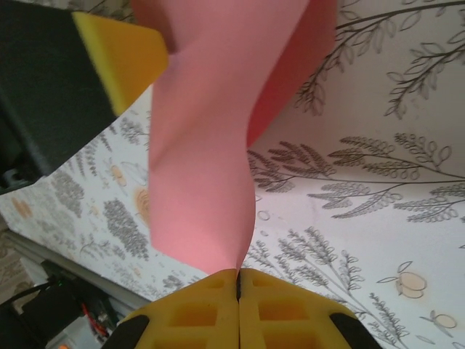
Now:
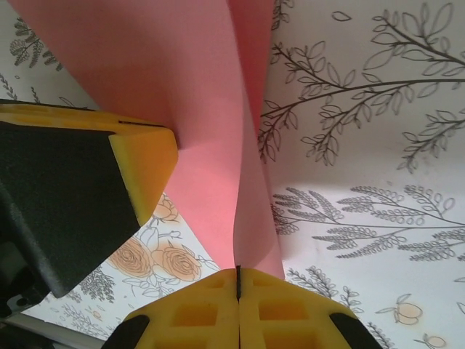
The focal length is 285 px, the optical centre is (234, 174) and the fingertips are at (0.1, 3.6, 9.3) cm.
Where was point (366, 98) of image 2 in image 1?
[347, 38]
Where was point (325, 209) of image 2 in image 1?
[317, 164]
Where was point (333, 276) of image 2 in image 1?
[331, 238]
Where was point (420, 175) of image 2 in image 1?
[410, 121]
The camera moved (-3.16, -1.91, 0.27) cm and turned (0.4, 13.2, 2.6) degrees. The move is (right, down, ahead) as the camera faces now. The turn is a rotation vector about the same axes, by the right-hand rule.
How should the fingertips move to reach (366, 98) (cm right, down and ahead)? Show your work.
In image 1: (347, 38)
Lens distortion: small
Corrected for the turn = (347, 38) rotated by (-0.4, -13.2, -2.6) degrees = (270, 45)
Parallax in x = 270 - 366 = -96 px
Pixels from centre = 270 - 234 = 36 px
Depth = (focal length * move right - pixels from centre * move ahead) / parallax = (285 * (-3.16) - 36 * 0.27) / (-96) = (-900.6 - 9.72) / (-96) = -910.32 / (-96) = 9.5 cm
Right of the camera = (x - centre x) * depth / focal length = (366 - 234) * 9.5 / 285 = 4.4 cm
Down from the camera = (y - centre y) * depth / focal length = (98 - 174) * 9.5 / 285 = -2.5 cm
Offset = (right, down, depth) - fingertips = (4.4, -2.5, 9.5) - (0.1, 3.6, 9.3) = (4.3, -6.1, 0.2) cm
Between the fingers? no
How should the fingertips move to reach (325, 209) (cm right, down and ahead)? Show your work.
In image 1: (317, 164)
Lens distortion: small
Corrected for the turn = (317, 164) rotated by (-0.4, -13.2, -2.6) degrees = (249, 164)
Parallax in x = 249 - 325 = -76 px
Pixels from centre = 249 - 234 = 15 px
Depth = (focal length * move right - pixels from centre * move ahead) / parallax = (285 * (-3.16) - 15 * 0.27) / (-76) = (-900.6 - 4.05) / (-76) = -904.65 / (-76) = 11.9 cm
Right of the camera = (x - centre x) * depth / focal length = (325 - 234) * 11.9 / 285 = 3.8 cm
Down from the camera = (y - centre y) * depth / focal length = (209 - 174) * 11.9 / 285 = 1.5 cm
Offset = (right, down, depth) - fingertips = (3.8, 1.5, 11.9) - (0.1, 3.6, 9.3) = (3.7, -2.1, 2.6) cm
Between the fingers? no
